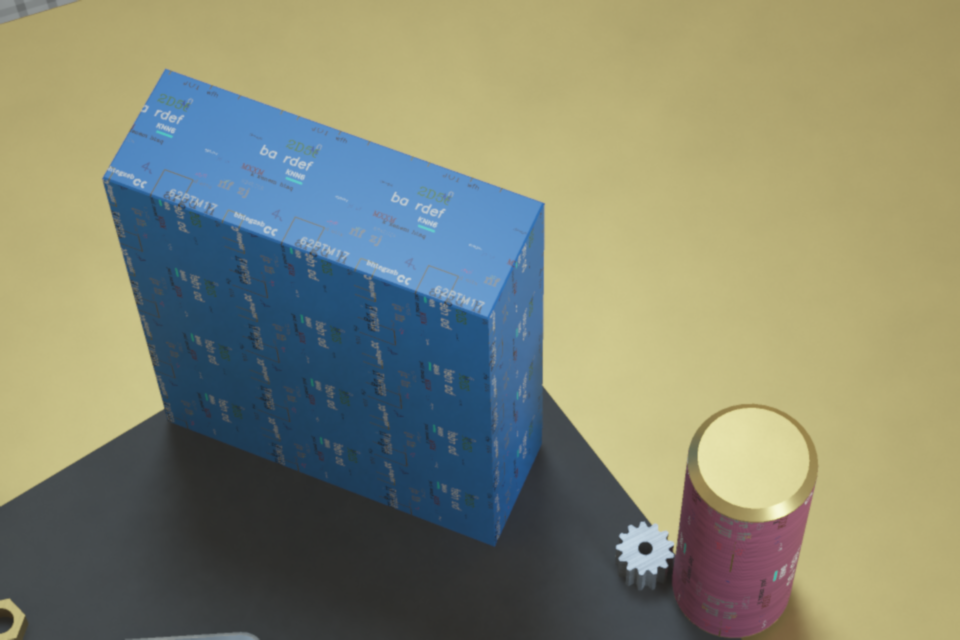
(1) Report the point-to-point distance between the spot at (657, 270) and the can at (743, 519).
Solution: About 23.1 centimeters
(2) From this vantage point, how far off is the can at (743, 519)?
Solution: About 105.6 centimeters
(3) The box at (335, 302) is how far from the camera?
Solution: About 104.5 centimeters
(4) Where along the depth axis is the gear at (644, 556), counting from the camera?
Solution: About 117.1 centimeters
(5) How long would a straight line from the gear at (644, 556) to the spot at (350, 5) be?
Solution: About 34.3 centimeters
